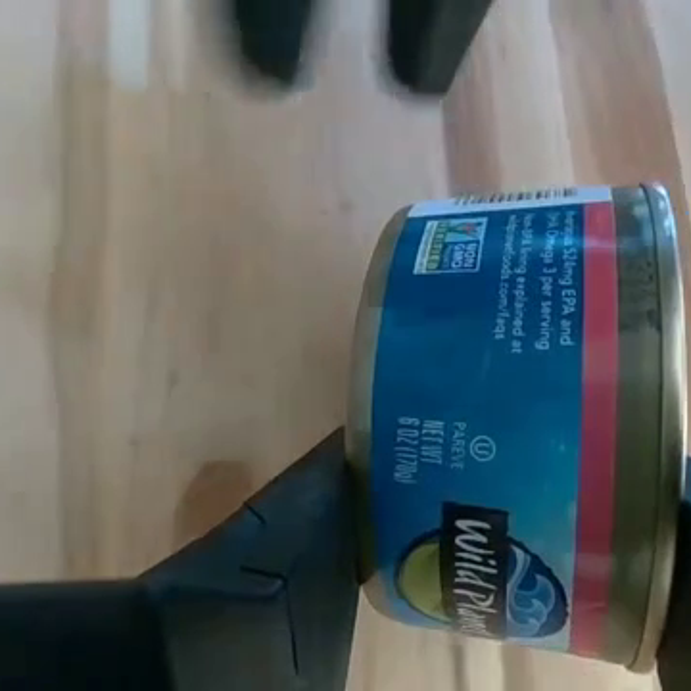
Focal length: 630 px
- finger alignment to the blue label seen at 476,371: Left: 0.5 centimeters; up: 2.4 centimeters
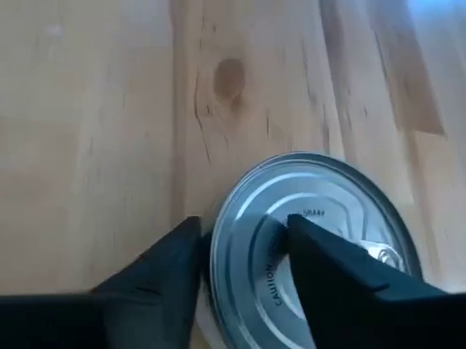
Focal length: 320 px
- finger alignment to the can seen at 302,183: Right: 1.8 centimeters; up: 1.4 centimeters
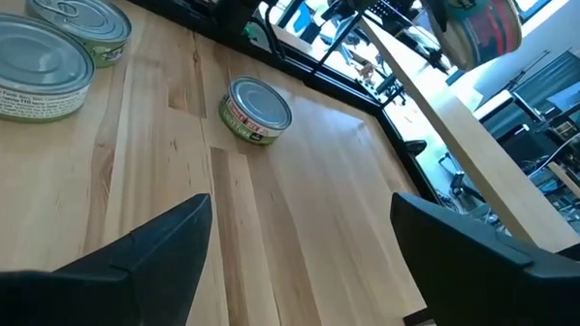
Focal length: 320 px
- finger alignment to the green-labelled silver-topped tuna tin seen at 27,67: Left: 19.0 centimeters; up: 3.4 centimeters
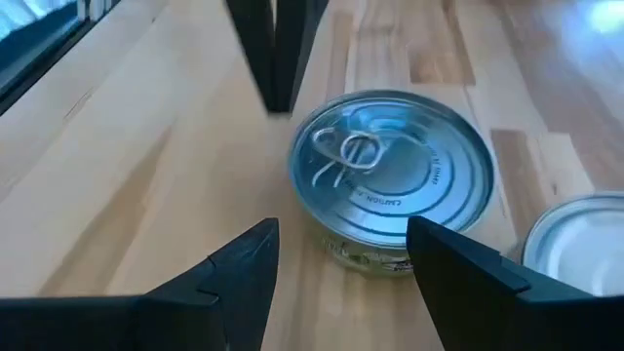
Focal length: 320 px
- finger alignment to the can seen at 575,239: Right: 7.4 centimeters; down: 0.0 centimeters
